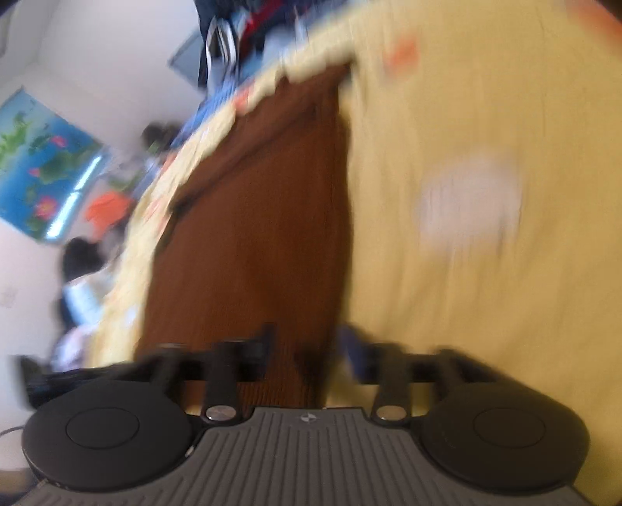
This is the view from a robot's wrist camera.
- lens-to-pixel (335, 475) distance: 1.6 inches
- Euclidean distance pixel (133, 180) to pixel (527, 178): 108.0 inches
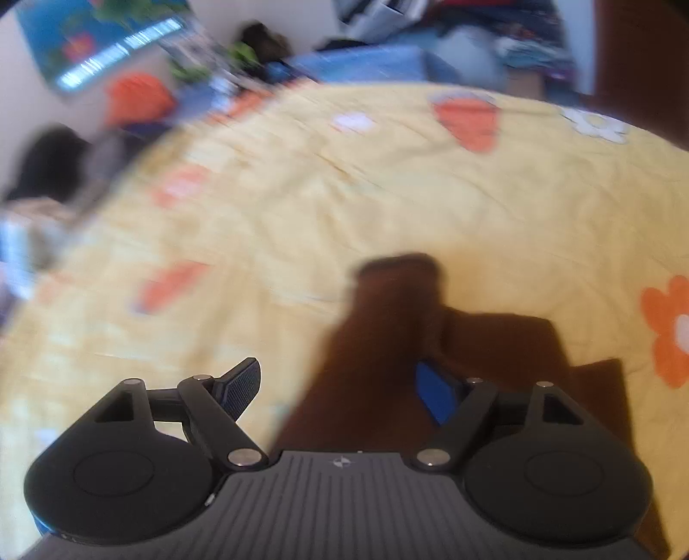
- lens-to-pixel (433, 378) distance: 4.2 inches
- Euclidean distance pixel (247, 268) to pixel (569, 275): 10.0 inches
